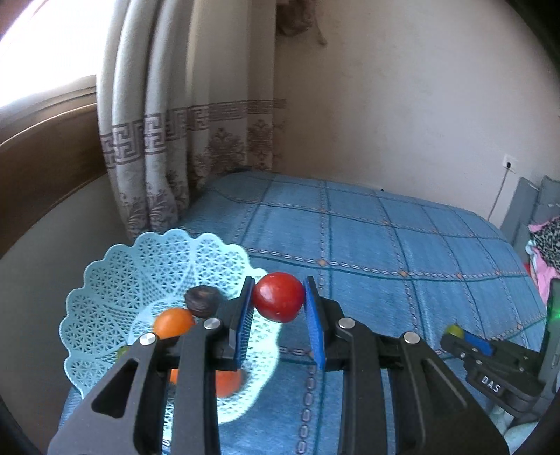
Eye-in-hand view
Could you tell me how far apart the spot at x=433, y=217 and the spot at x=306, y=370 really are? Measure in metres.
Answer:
It comes to 0.450 metres.
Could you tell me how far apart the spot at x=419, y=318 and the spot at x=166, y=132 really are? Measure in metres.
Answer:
It comes to 0.428 metres.
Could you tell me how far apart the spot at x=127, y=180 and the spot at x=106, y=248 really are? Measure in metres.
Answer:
It comes to 0.136 metres.
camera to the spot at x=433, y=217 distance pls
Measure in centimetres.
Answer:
I'd estimate 41.5 centimetres.
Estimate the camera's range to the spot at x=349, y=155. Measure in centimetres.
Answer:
I'd estimate 103.4 centimetres.
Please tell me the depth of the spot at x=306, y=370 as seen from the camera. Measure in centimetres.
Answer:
16.8 centimetres.
